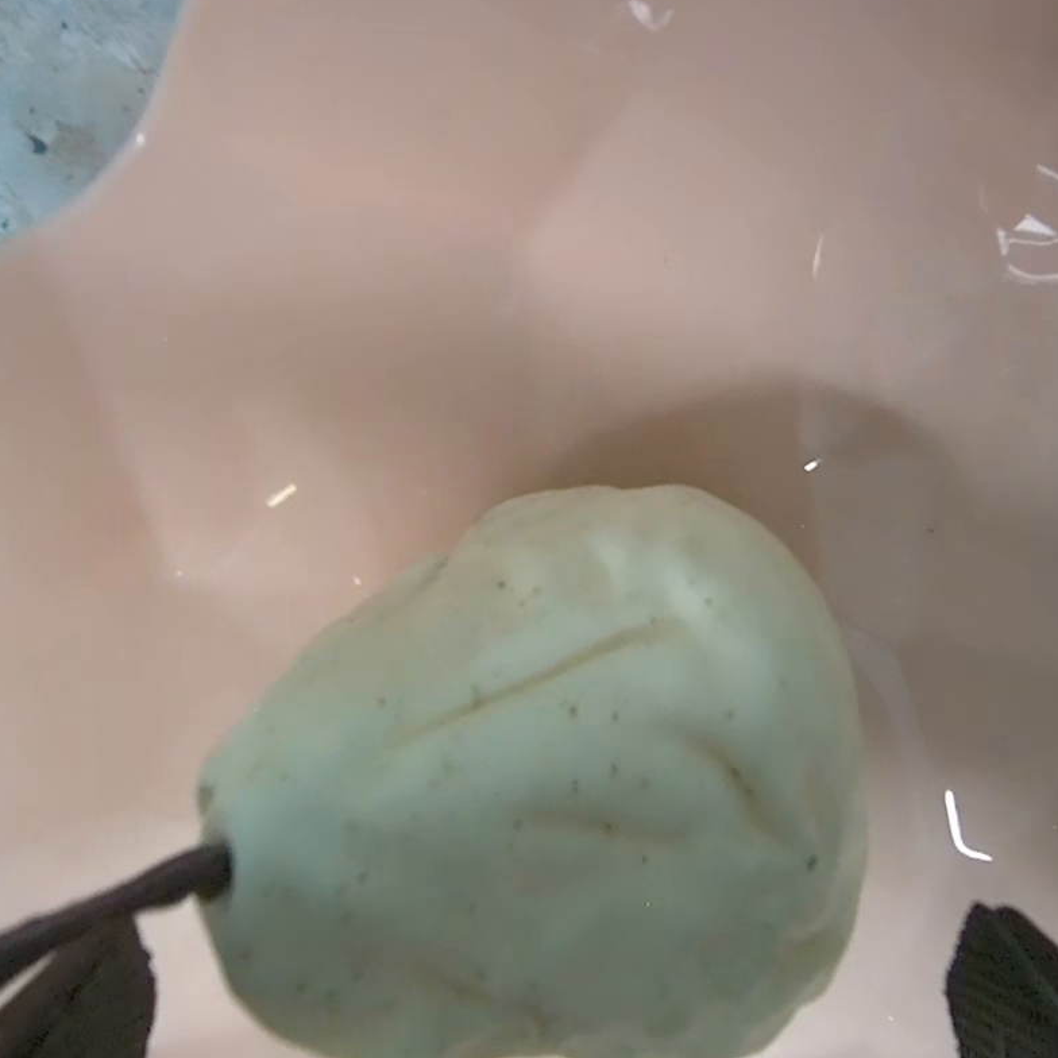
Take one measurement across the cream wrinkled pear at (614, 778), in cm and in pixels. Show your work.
Actual size ≈ 6.6 cm
Edges: (199, 788), (863, 773)
Size in the image = √((863 - 199)² + (788 - 773)²) = 664 px
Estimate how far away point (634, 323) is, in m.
0.134
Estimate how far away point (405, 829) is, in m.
0.079
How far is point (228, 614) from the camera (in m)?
0.136
